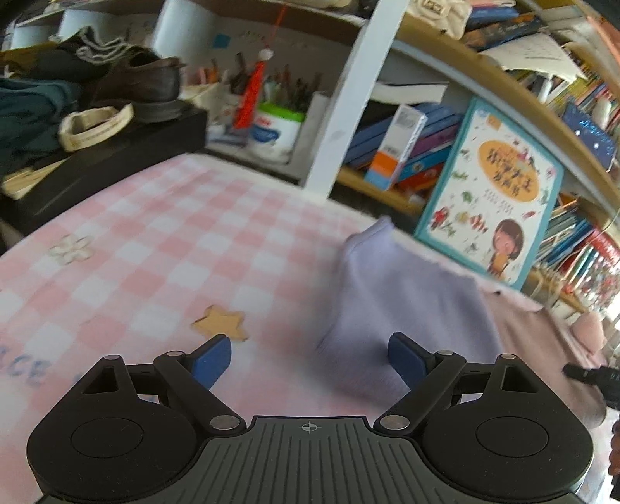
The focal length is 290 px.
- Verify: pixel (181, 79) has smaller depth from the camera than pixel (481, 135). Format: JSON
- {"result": true}
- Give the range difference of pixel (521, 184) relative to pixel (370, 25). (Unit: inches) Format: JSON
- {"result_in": 4.2}
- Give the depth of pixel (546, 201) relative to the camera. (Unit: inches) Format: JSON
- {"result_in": 15.8}
